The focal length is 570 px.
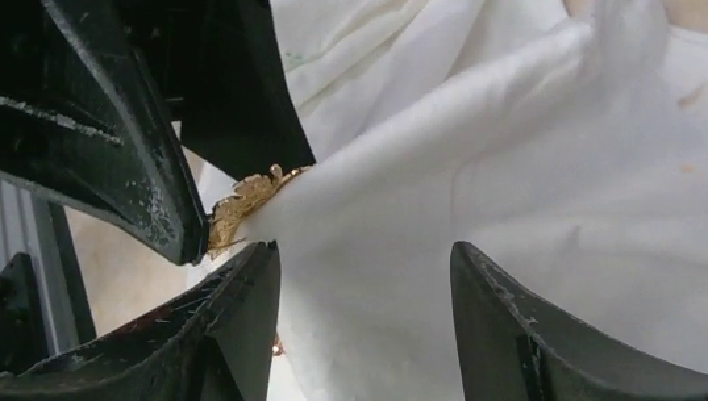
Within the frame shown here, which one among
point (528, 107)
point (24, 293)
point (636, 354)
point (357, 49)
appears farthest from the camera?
point (24, 293)

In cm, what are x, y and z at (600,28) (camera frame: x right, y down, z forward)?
(10.9, -7.6, 24.4)

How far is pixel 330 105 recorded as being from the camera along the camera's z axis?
0.362 metres

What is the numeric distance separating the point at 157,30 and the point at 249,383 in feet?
0.440

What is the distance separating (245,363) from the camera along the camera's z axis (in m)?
0.107

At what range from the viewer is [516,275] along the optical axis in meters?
0.243

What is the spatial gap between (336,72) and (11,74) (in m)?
0.238

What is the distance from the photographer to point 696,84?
0.230 meters

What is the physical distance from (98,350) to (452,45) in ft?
0.924

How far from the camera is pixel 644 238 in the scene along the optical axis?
22.0cm

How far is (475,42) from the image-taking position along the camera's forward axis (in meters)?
0.314

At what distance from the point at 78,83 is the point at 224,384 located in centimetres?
9.9

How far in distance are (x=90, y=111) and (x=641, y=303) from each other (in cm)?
19.9

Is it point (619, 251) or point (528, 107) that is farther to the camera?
point (528, 107)

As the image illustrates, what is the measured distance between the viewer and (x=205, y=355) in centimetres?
8.6

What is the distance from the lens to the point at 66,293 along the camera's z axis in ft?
1.618

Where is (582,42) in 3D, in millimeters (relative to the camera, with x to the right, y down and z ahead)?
(99, -69, 240)

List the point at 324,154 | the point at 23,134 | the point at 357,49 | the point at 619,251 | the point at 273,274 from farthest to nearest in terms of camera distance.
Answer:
the point at 357,49 → the point at 324,154 → the point at 619,251 → the point at 23,134 → the point at 273,274

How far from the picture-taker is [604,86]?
0.811ft

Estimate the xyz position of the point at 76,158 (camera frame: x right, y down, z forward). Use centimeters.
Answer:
(-7.7, -1.2, 16.1)

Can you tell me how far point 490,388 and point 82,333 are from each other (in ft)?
1.422

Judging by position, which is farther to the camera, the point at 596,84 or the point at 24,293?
the point at 24,293

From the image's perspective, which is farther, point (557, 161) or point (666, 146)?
point (557, 161)
